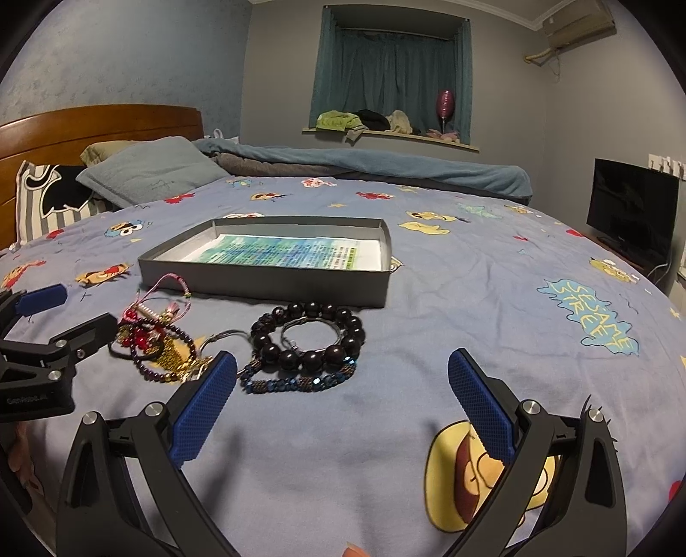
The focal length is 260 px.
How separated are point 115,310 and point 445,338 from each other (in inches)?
12.61

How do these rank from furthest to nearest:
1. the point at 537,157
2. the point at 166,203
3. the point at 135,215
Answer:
the point at 537,157 > the point at 166,203 > the point at 135,215

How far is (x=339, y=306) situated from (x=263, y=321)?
6.9 cm

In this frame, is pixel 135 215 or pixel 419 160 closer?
pixel 135 215

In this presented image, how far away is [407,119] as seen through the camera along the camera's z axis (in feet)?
7.209

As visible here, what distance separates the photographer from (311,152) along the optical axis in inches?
47.08

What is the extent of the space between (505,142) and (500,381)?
259.7 centimetres

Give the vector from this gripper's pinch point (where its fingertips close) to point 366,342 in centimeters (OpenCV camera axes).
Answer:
(1.8, 0.8, 5.6)

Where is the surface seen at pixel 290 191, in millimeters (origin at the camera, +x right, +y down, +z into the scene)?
(-165, -302, 841)

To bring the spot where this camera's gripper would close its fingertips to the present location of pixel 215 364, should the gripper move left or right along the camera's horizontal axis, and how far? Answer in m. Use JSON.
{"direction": "left", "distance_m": 0.051}

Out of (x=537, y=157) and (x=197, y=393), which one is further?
(x=537, y=157)

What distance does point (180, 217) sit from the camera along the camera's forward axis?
1.759 feet

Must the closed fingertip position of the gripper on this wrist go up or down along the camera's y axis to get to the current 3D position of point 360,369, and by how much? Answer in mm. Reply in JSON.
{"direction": "down", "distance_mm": 19}

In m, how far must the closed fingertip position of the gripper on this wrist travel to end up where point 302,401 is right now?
0.042

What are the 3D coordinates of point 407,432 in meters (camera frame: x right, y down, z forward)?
(0.035, 0.079, 0.119)

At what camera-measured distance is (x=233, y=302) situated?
0.235 meters

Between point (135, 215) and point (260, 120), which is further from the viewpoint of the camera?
point (260, 120)

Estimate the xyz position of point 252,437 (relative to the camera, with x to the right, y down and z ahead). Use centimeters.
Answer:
(-4.7, 8.5, 12.0)

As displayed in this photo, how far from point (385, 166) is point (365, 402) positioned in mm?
1194

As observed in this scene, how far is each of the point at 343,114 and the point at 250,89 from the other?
96.9 cm

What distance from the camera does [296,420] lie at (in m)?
0.130

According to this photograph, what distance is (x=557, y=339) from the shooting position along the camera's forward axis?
17.6 centimetres

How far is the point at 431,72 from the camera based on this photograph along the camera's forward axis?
2.085 meters

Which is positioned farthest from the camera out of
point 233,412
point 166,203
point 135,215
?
point 166,203

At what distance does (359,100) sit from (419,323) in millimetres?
2945

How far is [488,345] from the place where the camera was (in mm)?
176

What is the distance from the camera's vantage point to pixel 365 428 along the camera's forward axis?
0.405 feet
